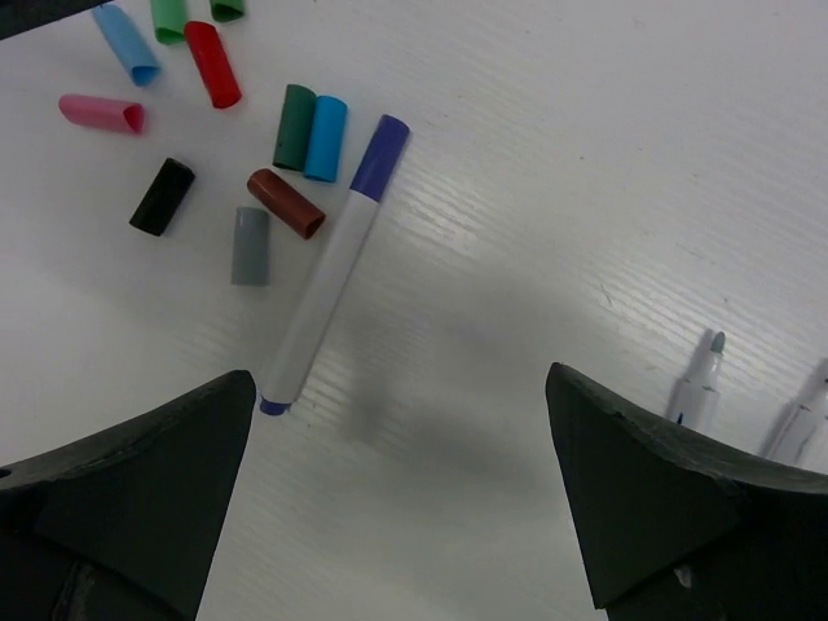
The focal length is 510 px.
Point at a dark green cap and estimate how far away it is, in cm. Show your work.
Position in the image: (300, 100)
Opposite edges: (287, 168), (303, 87)
Span in the image = √((303 − 287)² + (168 − 87)²) = 83 px
True span ≈ 3.1 cm
Depth = focal length × true span ÷ span in the image = 510 × 3.1 ÷ 83 = 19.0 cm
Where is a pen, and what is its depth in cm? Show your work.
Position in the image: (286, 375)
Opposite edges: (268, 413), (401, 122)
Span in the image = √((401 − 268)² + (413 − 122)²) = 320 px
True span ≈ 12.1 cm
Depth = focal length × true span ÷ span in the image = 510 × 12.1 ÷ 320 = 19.3 cm
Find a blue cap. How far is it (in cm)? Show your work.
Position in the image: (386, 145)
Opposite edges: (364, 195), (398, 119)
Span in the image = √((398 − 364)² + (195 − 119)²) = 83 px
True span ≈ 3.0 cm
Depth = focal length × true span ÷ span in the image = 510 × 3.0 ÷ 83 = 18.4 cm
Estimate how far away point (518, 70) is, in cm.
18.5
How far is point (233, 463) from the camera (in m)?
0.13
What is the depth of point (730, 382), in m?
0.18
